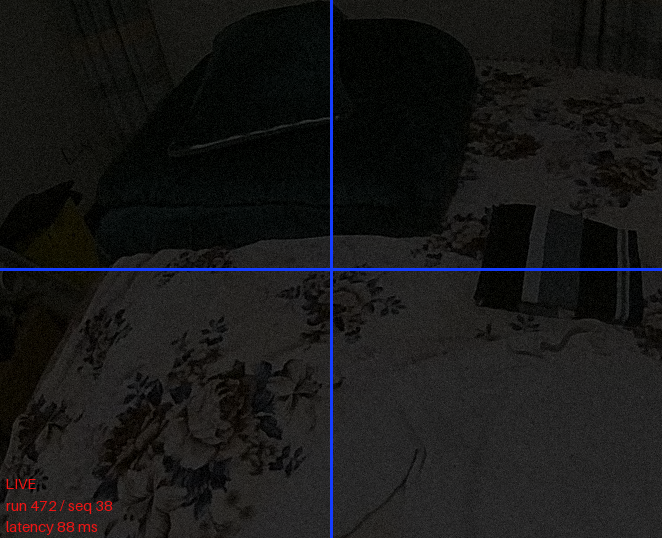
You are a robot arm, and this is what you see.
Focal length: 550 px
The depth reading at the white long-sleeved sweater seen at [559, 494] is 25.3 in.
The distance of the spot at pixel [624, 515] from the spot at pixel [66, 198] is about 77.6 in.
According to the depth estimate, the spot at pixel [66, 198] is 73.7 in from the camera.
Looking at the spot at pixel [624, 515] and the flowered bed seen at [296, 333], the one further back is the flowered bed seen at [296, 333].
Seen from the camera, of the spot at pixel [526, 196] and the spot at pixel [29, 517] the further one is the spot at pixel [526, 196].
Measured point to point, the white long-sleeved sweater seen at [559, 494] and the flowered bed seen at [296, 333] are 20.5 in apart.
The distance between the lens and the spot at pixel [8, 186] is 75.5 in.
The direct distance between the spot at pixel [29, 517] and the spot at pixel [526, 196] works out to 46.4 in.
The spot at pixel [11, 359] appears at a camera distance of 61.4 in.
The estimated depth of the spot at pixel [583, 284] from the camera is 34.6 in.
